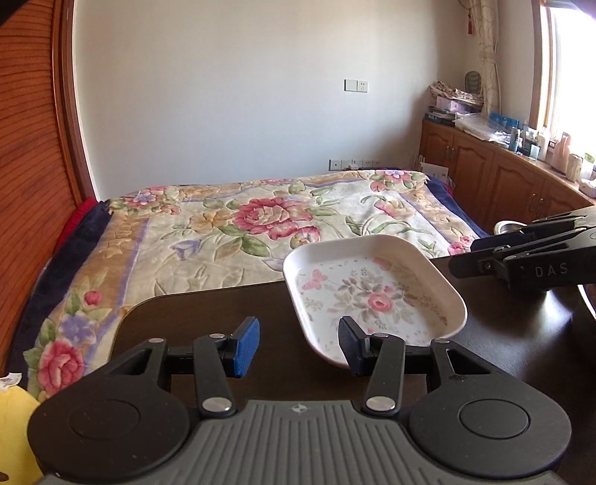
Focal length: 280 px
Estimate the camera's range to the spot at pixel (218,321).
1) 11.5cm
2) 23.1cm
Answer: 2)
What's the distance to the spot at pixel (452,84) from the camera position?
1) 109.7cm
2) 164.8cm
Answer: 2)
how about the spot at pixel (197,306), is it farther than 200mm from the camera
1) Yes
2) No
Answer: 1)
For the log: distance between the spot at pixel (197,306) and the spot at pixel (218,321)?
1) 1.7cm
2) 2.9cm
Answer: 2)
